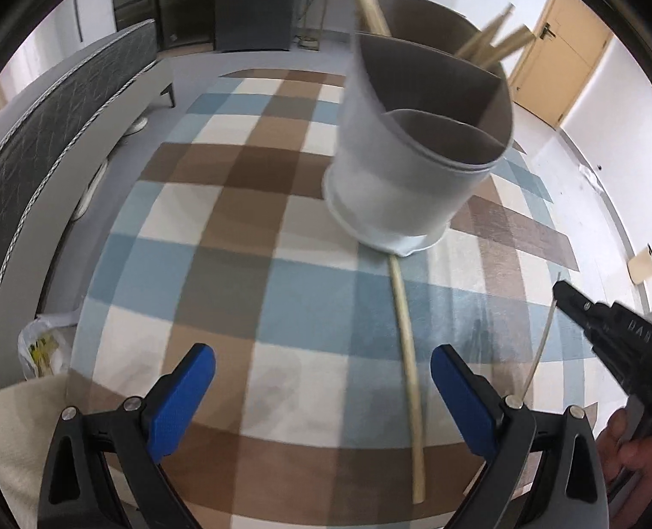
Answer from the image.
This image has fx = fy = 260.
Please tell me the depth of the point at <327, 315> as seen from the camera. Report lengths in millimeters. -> Roughly 179 millimeters from the viewpoint.
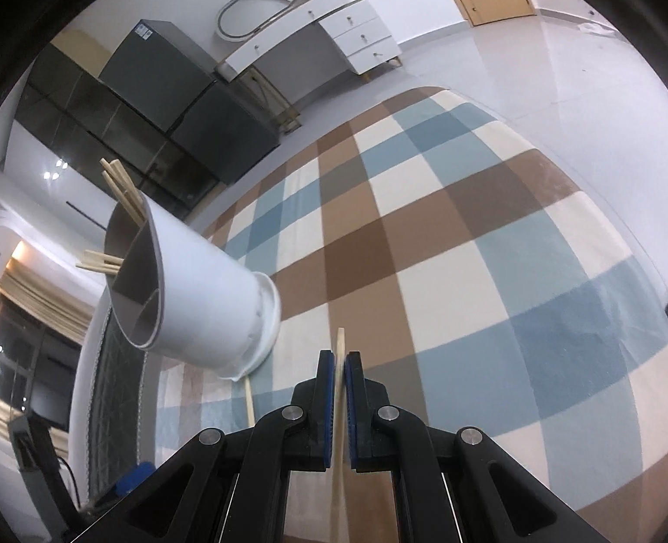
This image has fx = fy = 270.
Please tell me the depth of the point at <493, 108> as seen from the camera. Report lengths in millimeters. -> Roughly 705 millimeters from the viewpoint.
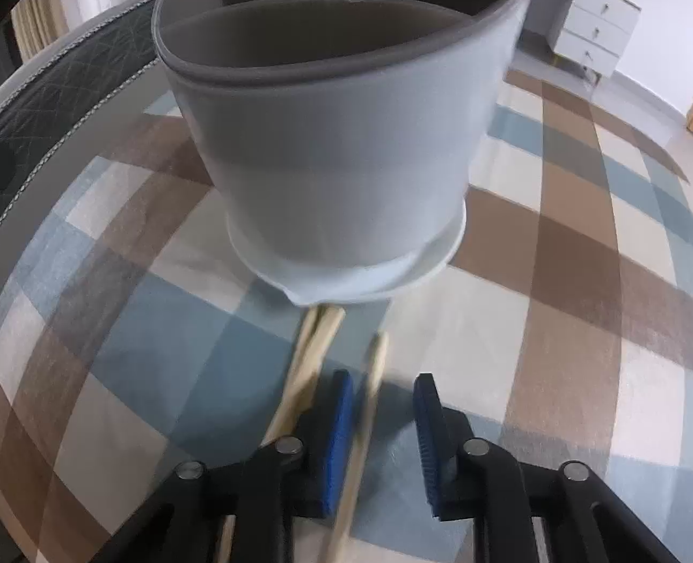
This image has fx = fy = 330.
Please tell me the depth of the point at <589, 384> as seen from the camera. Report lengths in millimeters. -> Roughly 119 millimeters from the viewpoint.
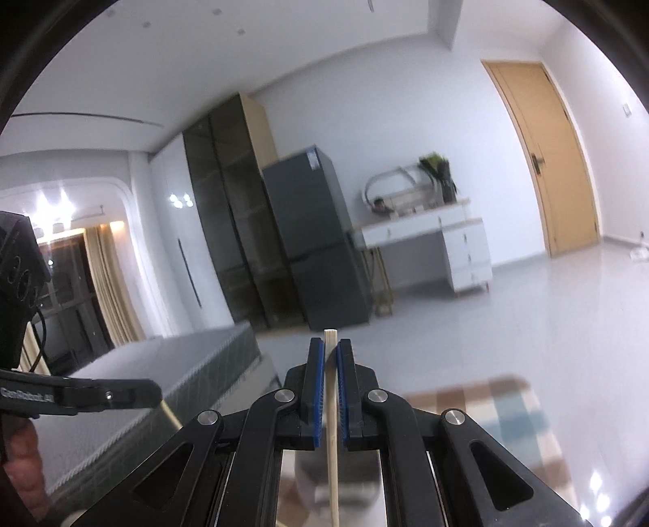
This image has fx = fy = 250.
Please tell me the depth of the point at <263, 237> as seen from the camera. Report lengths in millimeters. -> Roughly 2004 millimeters from the viewpoint.
